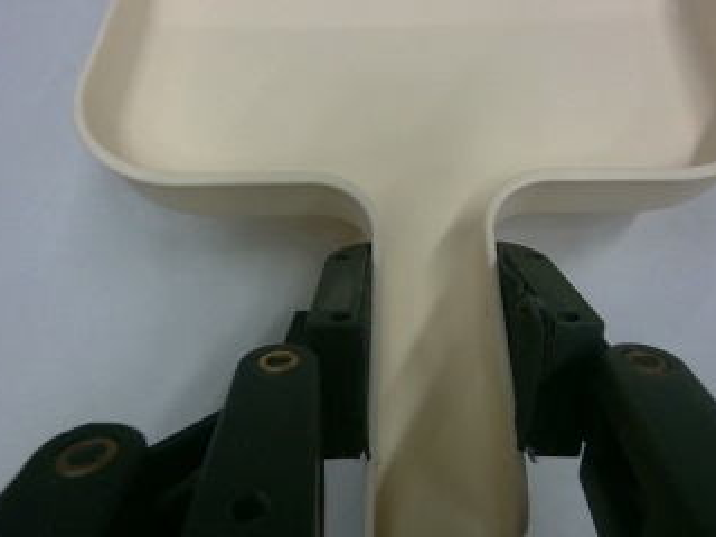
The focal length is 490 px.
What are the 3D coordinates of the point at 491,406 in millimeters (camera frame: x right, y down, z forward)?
(26, 27, 93)

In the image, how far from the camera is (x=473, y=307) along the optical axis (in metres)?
0.106

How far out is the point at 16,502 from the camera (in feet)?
0.172

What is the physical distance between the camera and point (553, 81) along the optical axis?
139mm

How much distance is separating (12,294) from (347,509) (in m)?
0.128

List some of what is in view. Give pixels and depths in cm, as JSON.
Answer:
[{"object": "cream dustpan", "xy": [439, 124], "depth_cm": 13.8}]

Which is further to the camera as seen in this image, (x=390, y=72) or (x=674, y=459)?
(x=390, y=72)

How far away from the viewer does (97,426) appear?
6.4 centimetres

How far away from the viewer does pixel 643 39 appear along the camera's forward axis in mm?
142

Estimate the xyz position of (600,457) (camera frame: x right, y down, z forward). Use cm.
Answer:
(3.5, 2.7, 6.7)

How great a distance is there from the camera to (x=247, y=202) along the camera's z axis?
10.7 centimetres

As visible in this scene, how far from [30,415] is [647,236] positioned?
0.195 meters

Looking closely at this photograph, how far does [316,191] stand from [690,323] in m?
0.115

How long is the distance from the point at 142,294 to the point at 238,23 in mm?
92

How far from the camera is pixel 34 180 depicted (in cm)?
17.1

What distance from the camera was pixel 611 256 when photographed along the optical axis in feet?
0.467

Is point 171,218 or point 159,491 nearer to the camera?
point 159,491

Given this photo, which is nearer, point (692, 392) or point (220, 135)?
point (692, 392)
